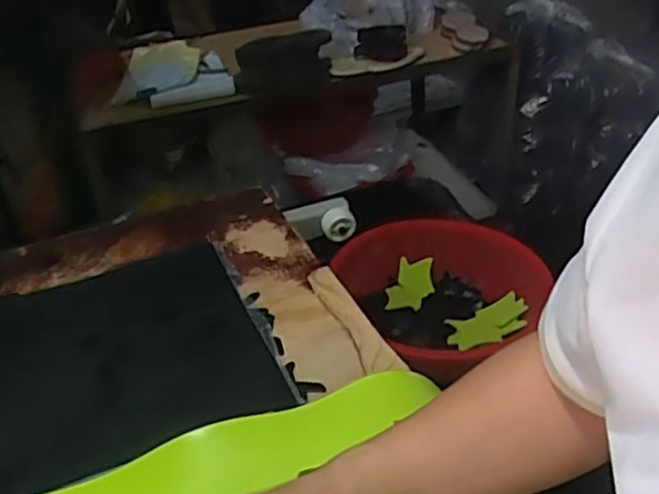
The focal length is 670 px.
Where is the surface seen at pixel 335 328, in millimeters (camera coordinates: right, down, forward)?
(6, 81, 660)

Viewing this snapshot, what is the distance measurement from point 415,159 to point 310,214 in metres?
1.191

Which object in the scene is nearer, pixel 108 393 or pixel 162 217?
pixel 108 393

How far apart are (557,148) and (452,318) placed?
0.910m

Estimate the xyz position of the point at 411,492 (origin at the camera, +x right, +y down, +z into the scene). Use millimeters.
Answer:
(46, 137, 374)

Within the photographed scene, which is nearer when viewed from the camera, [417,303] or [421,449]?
[421,449]

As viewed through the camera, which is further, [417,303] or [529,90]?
[529,90]

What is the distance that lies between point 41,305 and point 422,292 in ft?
2.587

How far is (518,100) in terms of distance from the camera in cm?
185.6

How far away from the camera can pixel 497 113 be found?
6.519 feet

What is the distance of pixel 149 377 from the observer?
1.992ft

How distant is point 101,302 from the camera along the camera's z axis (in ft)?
2.276

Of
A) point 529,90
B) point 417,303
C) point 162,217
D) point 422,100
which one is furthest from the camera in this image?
point 422,100

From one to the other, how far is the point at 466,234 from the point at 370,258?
0.193 m

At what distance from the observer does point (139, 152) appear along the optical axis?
1.717m

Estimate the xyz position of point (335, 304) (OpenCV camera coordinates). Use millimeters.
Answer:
(6, 58, 677)

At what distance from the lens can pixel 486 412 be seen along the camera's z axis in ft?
1.313

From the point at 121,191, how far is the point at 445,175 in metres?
0.998

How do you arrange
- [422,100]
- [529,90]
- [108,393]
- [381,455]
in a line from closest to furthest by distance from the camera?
[381,455], [108,393], [529,90], [422,100]

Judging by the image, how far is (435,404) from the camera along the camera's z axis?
0.416 m

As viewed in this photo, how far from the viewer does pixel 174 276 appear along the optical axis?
2.403 feet

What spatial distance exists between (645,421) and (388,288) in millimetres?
1046

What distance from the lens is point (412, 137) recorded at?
219.0 centimetres
